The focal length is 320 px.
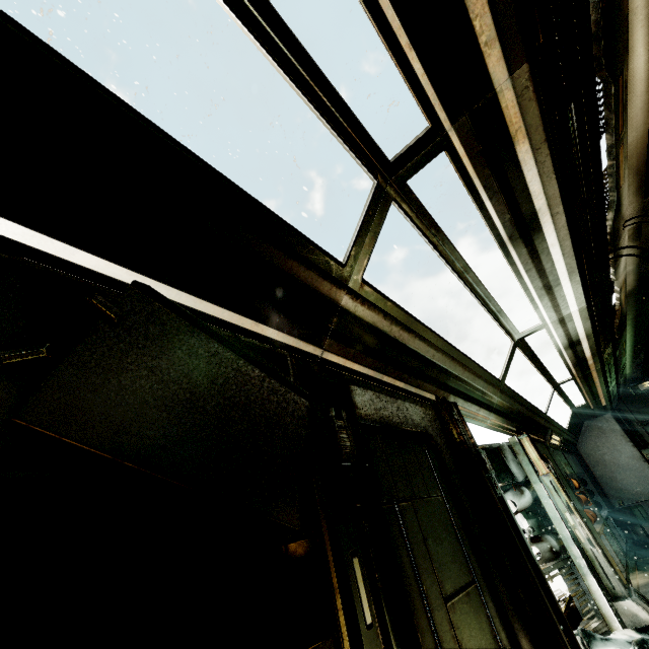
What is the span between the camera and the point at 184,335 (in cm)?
129

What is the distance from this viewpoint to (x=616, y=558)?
22.6 feet

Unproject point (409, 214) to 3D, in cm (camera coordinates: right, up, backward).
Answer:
(61, 79, -234)

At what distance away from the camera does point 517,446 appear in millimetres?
5723

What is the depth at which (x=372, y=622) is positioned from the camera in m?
1.30

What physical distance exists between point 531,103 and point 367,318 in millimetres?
1604

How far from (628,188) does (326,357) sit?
4068mm

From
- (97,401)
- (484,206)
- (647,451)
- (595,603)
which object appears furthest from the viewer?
(647,451)

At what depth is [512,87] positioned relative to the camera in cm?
182

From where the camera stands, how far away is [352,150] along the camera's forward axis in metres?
1.86

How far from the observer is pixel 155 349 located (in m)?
1.16

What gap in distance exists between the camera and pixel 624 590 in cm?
450

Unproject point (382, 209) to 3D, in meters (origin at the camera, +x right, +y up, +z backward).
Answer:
(0.38, 0.76, -2.14)

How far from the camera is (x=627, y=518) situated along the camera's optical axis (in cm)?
983

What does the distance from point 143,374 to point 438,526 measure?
2.06 m

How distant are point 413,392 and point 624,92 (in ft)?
9.84

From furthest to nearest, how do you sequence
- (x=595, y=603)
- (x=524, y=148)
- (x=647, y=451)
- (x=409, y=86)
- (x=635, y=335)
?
(x=647, y=451)
(x=635, y=335)
(x=595, y=603)
(x=524, y=148)
(x=409, y=86)

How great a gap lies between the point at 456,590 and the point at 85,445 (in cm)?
215

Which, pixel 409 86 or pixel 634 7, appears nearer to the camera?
pixel 409 86

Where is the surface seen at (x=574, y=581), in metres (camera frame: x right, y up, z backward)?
(3.93, -4.04, -5.10)

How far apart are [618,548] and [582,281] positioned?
8318mm

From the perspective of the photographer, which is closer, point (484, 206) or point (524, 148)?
point (524, 148)

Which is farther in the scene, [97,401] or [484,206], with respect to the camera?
[484,206]
